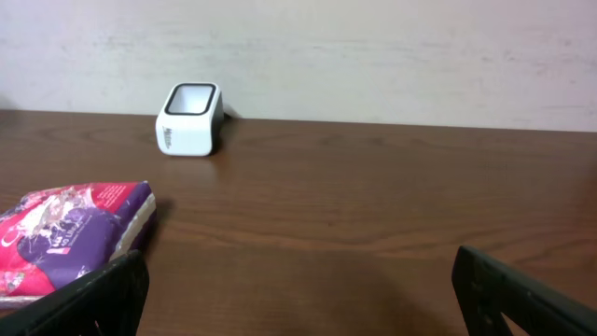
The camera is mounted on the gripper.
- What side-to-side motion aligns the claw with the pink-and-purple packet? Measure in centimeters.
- 19.6 cm to the left
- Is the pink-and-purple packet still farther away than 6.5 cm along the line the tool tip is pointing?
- yes
